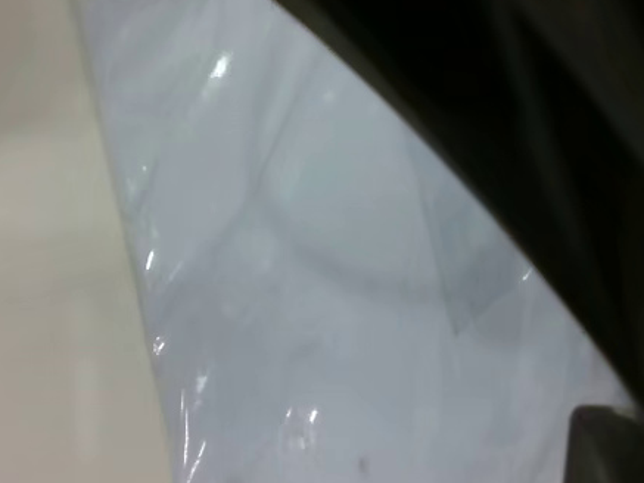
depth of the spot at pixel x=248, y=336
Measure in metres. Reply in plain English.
Along the camera's viewing axis, the spot at pixel x=248, y=336 is 0.305m out.
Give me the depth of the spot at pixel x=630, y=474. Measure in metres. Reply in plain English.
The camera is separated from the spot at pixel x=630, y=474 by 0.105m.
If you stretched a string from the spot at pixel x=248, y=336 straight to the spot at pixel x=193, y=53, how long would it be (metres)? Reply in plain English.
From the spot at pixel x=248, y=336 to the spot at pixel x=193, y=53 it is 0.118m.
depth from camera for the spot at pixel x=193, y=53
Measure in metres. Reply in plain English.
The estimated depth of the spot at pixel x=193, y=53 from the camera is 0.349m.
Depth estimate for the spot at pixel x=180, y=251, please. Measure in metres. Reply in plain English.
In this image, the depth of the spot at pixel x=180, y=251 is roughly 0.326m.
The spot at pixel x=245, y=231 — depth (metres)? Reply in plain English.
The distance from the camera to the spot at pixel x=245, y=231 comes out to 0.318m.
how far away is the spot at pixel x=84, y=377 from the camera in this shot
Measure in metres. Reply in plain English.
The distance from the camera to the spot at pixel x=84, y=377 comes out to 0.322m.
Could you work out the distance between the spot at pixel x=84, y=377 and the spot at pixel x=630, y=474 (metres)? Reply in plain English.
The segment joining the spot at pixel x=84, y=377 and the spot at pixel x=630, y=474 has a length of 0.250m.
